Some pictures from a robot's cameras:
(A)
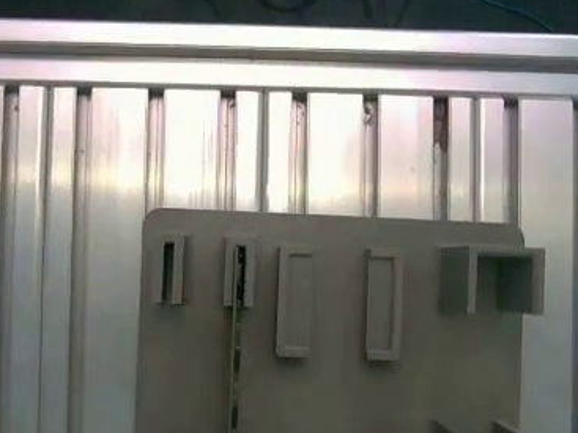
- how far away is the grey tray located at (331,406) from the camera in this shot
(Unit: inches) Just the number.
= 13.1
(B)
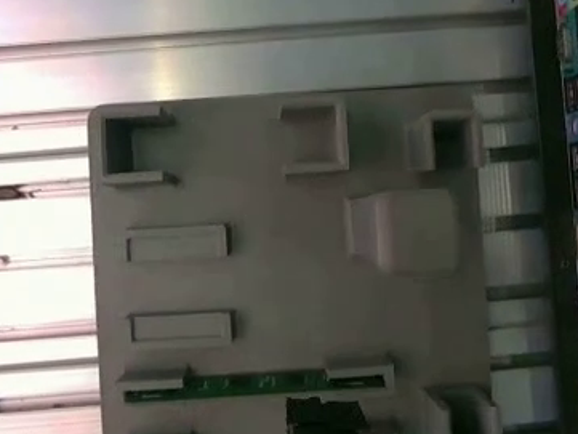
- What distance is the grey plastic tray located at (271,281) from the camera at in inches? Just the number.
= 13.9
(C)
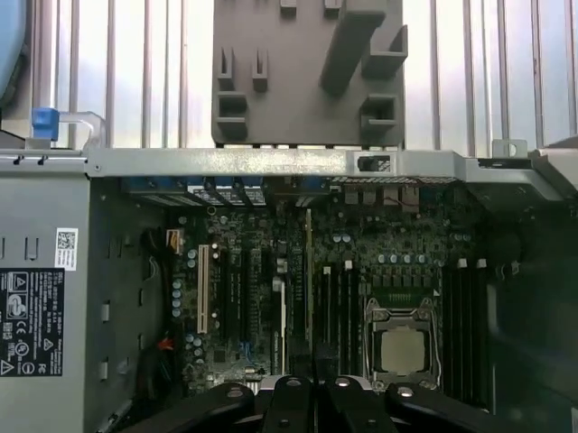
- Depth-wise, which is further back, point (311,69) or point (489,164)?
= point (311,69)
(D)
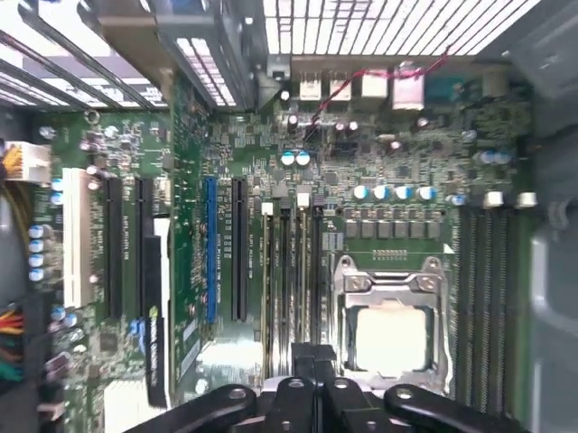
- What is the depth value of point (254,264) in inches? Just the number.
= 9.1
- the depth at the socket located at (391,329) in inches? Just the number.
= 8.8
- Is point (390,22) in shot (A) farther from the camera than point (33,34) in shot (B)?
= yep
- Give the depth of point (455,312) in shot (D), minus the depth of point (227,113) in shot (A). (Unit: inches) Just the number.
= -4.8
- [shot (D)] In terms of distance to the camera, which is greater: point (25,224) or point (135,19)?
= point (25,224)
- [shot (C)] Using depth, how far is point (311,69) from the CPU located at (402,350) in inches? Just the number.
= 12.1
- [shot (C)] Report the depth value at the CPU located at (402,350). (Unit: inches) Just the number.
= 13.9
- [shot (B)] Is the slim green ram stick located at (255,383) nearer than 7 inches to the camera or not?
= nope
